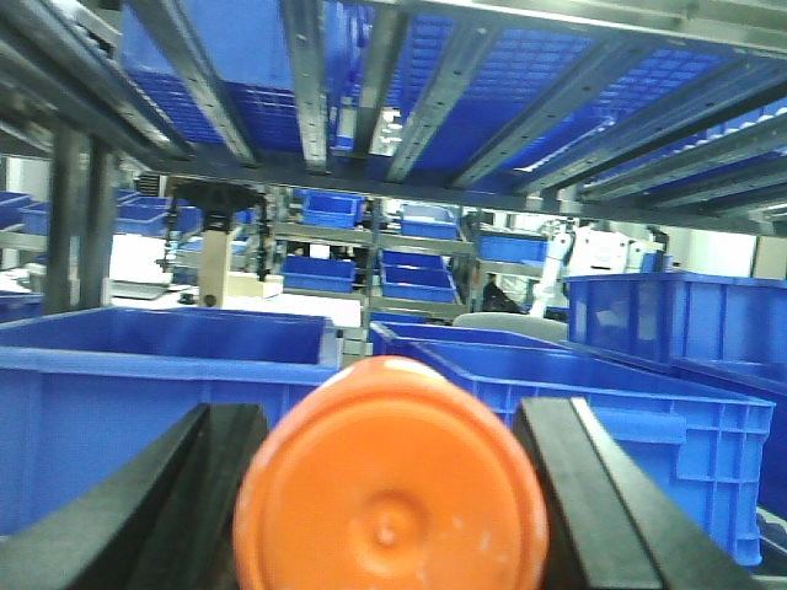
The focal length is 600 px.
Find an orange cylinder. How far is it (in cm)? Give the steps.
Pixel: (394, 529)
Edge pixels: (246, 473), (536, 473)
Size in pixels = 536 − 246 = 290 px
Physical size ≈ 4.2 cm
Depth = focal length × physical size ÷ size in pixels = 600 × 4.2 ÷ 290 = 8.7 cm
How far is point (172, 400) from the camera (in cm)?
52.1
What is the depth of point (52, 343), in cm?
71.1
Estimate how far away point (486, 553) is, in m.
0.08
